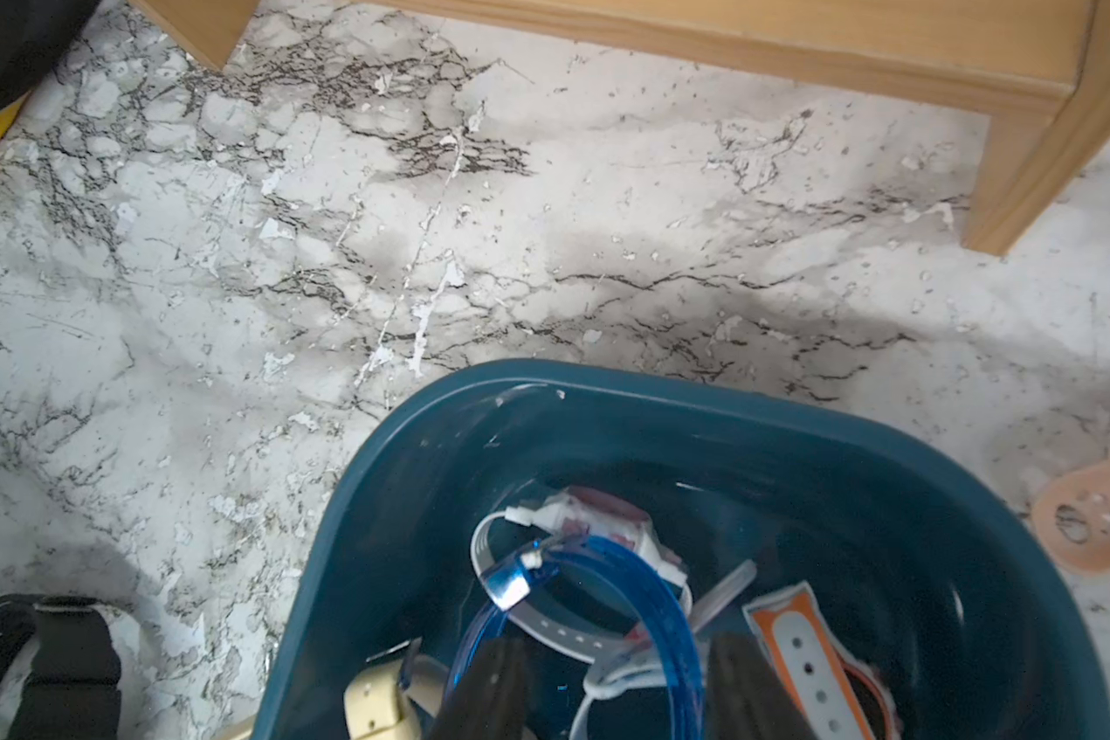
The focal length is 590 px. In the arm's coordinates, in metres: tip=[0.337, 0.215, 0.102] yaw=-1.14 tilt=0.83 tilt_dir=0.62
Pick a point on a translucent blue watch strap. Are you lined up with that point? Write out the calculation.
Translucent blue watch strap: pixel (649, 591)
Going straight down, the gripper lands at: (645, 639)
Gap right in the picture ≈ 0.001 m
Gap up in the picture ≈ 0.010 m
Picture right, in the arm's axes = (cos(yaw), sin(yaw)) = (cos(-1.14), sin(-1.14)) = (0.418, -0.909)
Picture up, in the arm's axes = (-sin(yaw), cos(yaw)) = (0.909, 0.418)
Move = gap right * picture right + gap up * picture up = 0.001 * (0.418, -0.909) + 0.010 * (0.909, 0.418) = (0.010, 0.003) m
Target = tip + move = (0.337, 0.215) + (0.010, 0.003) = (0.347, 0.218) m
Distance to move = sqrt(0.010^2 + 0.003^2) = 0.010 m
Lined up (within 0.02 m)? 0.010 < 0.02, so yes
